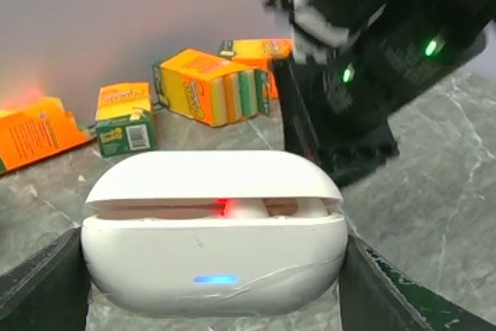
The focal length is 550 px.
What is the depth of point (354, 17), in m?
0.308
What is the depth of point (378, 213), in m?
0.594
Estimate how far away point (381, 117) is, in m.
0.359
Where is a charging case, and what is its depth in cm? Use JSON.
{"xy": [203, 232], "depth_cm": 12.9}
